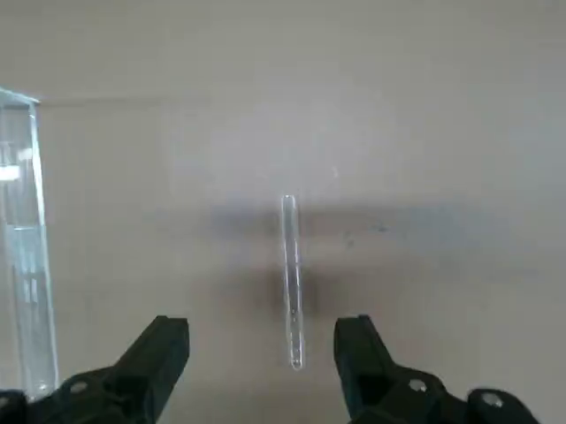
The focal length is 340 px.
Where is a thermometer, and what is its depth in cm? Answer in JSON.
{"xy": [292, 281], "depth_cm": 35.1}
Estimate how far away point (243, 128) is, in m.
0.339
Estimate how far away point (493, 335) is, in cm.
35.0
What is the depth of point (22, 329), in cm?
36.3
